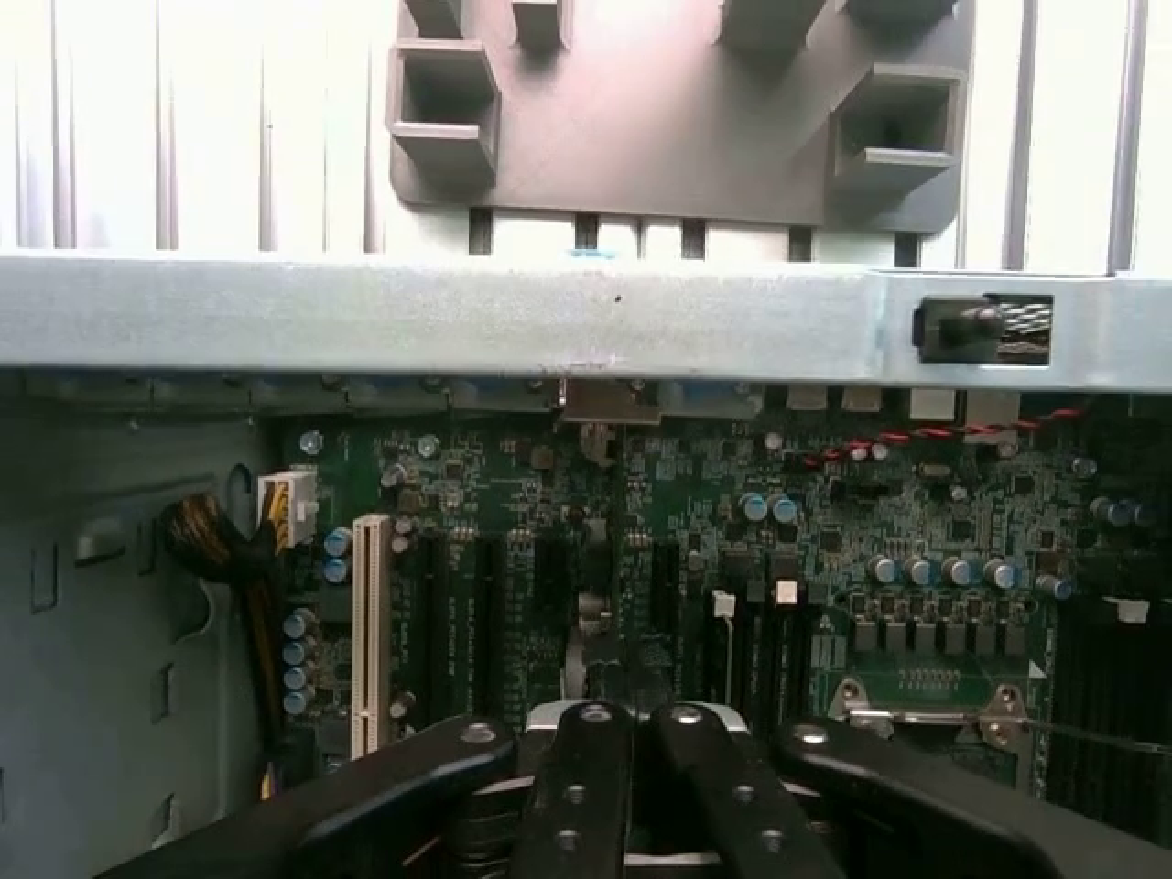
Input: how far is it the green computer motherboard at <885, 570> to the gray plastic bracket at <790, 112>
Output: 0.167 meters
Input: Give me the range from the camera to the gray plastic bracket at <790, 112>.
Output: 0.261 meters
